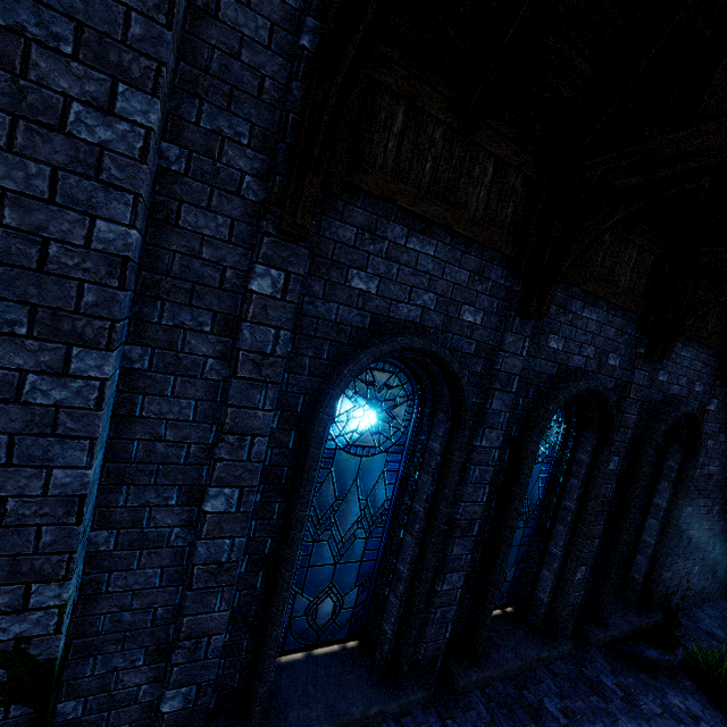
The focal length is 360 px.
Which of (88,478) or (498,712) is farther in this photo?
(498,712)

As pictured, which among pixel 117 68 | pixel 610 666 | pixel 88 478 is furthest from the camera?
pixel 610 666

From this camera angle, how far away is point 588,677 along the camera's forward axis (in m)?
6.00

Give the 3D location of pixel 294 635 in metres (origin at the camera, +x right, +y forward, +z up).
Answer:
(-0.82, 4.33, -3.24)

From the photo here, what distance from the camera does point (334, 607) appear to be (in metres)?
4.52

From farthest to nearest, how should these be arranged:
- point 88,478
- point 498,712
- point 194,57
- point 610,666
point 610,666 > point 498,712 > point 194,57 > point 88,478

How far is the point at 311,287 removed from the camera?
329 cm

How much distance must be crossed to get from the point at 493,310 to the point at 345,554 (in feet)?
11.3

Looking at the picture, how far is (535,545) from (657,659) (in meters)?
3.33

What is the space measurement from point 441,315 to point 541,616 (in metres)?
5.35

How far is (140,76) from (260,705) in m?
5.16

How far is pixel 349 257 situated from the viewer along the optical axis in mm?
3393

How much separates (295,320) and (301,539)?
6.63ft

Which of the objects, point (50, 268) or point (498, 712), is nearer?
point (50, 268)

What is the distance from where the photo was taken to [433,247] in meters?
3.78

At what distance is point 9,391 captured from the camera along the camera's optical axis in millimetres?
2094

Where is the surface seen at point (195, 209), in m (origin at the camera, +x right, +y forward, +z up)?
(-1.28, 2.78, 1.18)

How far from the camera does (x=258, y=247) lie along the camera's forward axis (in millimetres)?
2980

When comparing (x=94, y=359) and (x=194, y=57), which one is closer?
(x=94, y=359)

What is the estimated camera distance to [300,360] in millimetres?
3359

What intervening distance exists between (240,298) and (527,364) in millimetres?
3637

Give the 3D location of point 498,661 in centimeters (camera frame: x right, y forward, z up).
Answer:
(189, 511, -419)

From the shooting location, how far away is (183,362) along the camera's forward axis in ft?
9.61
